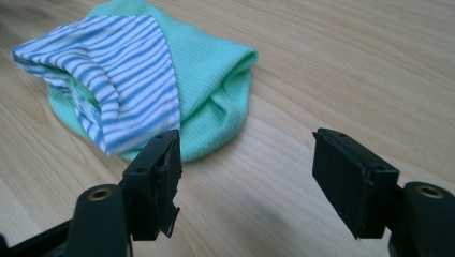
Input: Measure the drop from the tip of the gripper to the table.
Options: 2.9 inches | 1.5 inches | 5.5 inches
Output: 1.5 inches
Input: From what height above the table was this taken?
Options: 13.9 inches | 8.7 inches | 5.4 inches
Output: 5.4 inches
